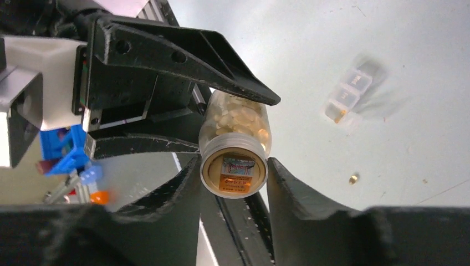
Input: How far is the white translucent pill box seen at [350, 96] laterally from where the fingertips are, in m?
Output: From here, 0.182m to the right.
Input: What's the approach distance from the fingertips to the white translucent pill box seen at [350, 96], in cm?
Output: Around 20.8cm to go.
